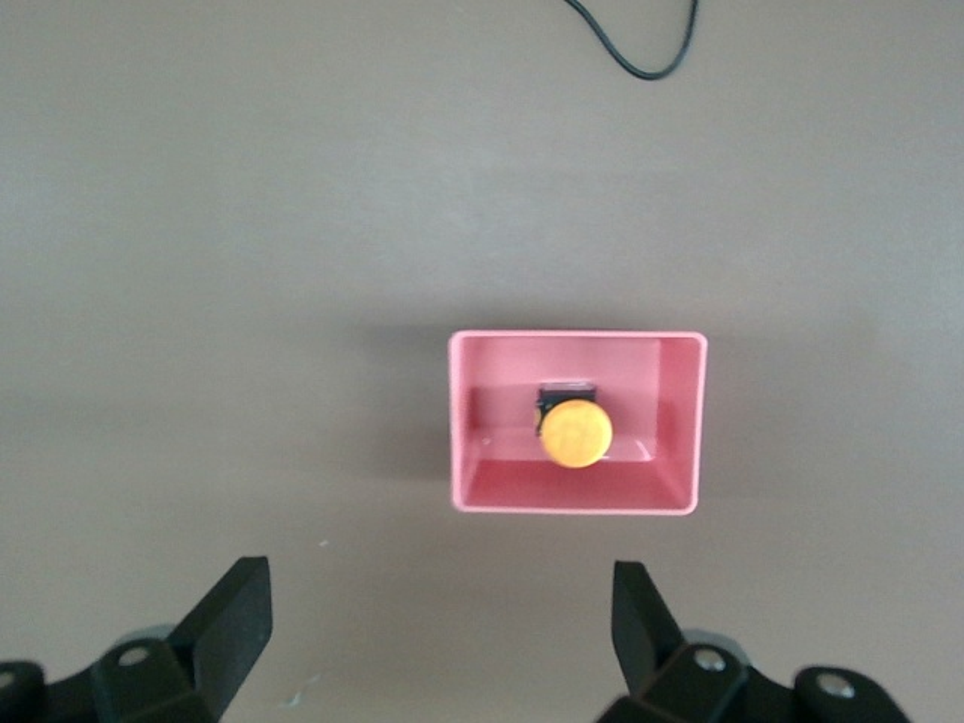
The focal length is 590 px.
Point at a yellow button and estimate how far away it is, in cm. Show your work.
Pixel: (577, 428)
Endpoints: (541, 433), (612, 433)
Span in pixels = 612 − 541 = 71 px
Real span ≈ 3.9 cm
Depth = focal length × real span / span in pixels = 590 × 3.9 / 71 = 32.4 cm
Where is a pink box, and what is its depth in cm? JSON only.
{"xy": [648, 375], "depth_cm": 39.7}
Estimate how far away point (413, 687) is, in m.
0.447
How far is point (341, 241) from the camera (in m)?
0.394
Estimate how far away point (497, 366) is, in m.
0.401
